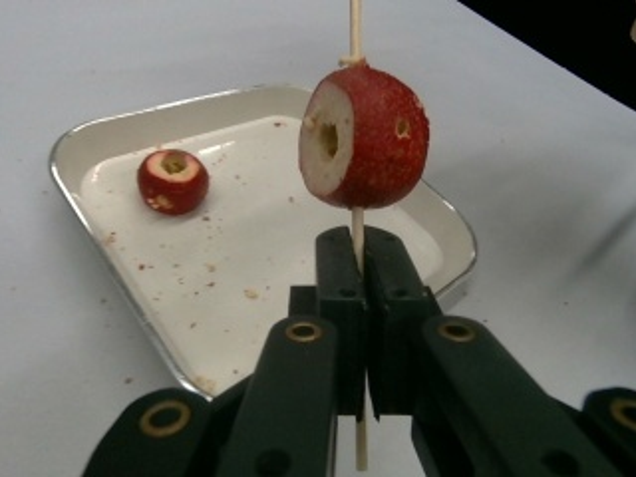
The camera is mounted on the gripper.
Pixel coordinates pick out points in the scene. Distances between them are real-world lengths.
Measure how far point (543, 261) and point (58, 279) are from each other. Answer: 23.3 centimetres.
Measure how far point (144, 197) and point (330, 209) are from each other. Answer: 8.7 centimetres.
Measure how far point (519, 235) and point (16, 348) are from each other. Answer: 24.1 centimetres.
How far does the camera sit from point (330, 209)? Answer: 21.5 centimetres.
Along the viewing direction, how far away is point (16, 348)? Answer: 13.8 centimetres.
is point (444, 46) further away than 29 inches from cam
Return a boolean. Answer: False
